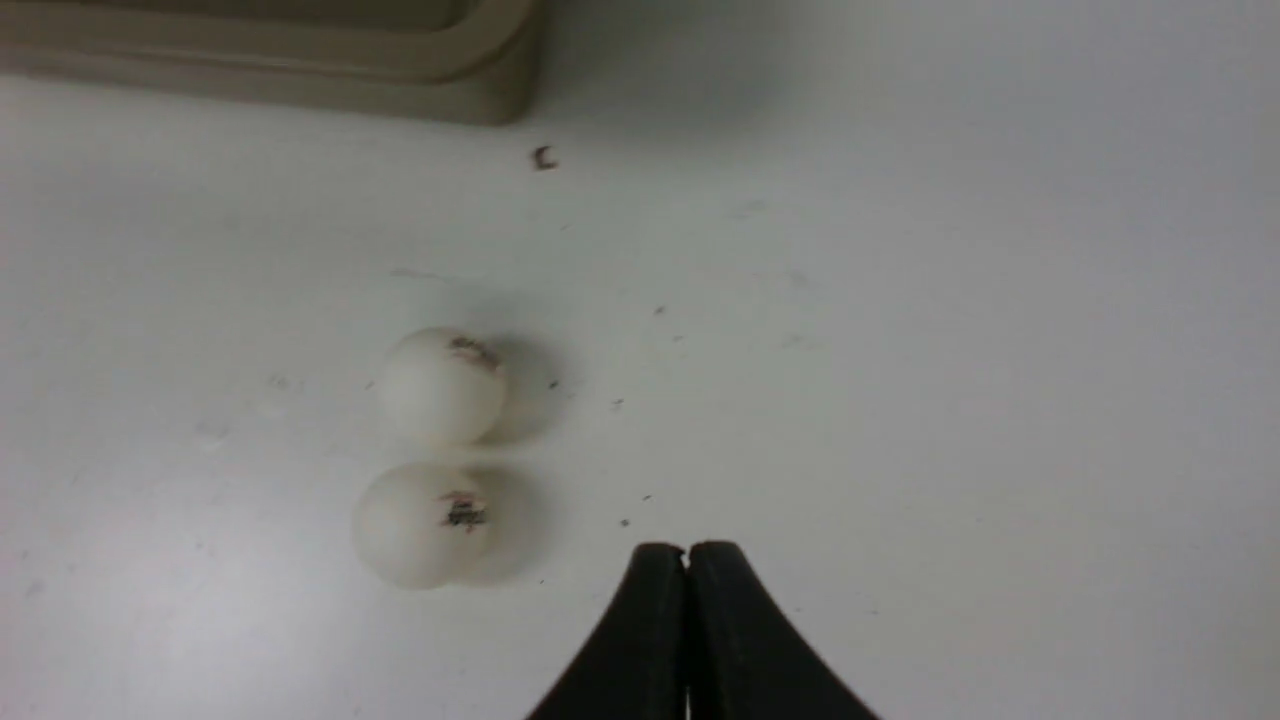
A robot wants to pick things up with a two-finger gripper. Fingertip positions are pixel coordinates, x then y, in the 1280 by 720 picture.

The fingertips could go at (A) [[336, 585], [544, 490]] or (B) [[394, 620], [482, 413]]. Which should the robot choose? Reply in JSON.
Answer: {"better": "A", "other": "blocked"}

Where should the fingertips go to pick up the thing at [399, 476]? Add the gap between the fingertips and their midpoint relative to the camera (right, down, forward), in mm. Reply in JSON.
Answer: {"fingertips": [[332, 474], [545, 586]], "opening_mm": 82, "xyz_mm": [-73, 50, 296]}

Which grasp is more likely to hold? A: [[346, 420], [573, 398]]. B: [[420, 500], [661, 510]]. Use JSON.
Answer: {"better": "A", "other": "misses"}

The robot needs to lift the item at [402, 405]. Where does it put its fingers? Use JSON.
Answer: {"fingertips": [[360, 398], [558, 402]]}

